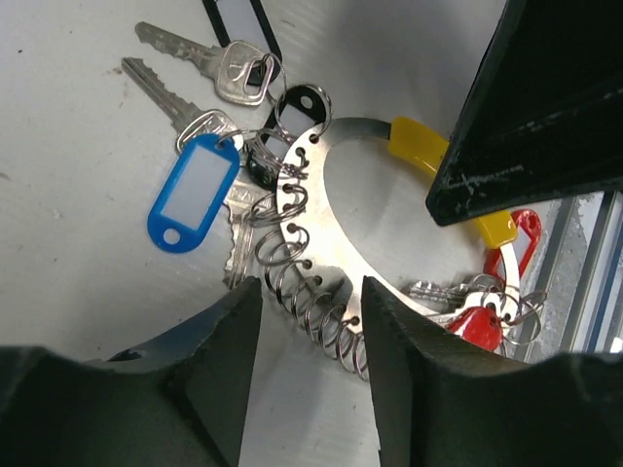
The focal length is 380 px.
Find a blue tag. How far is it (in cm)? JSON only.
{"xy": [196, 189], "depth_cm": 14.6}
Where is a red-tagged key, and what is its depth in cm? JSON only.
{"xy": [477, 325], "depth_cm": 17.7}
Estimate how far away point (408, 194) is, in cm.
17.9
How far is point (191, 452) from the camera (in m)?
0.073
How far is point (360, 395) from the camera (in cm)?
16.6
